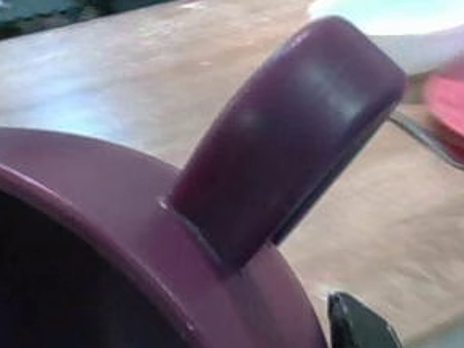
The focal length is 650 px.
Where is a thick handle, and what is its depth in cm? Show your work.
Location: (294, 126)
Endpoints: (201, 235), (367, 39)
Size in the image = sqrt((367 - 201)**2 + (235 - 39)**2) = 257 px
Actual size ~ 2.9 cm
Depth = focal length * actual size / size in the image = 650 * 2.9 / 257 = 7.3 cm
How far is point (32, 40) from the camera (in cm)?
76.2
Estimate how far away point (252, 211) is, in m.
0.072
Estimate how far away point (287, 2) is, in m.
0.806
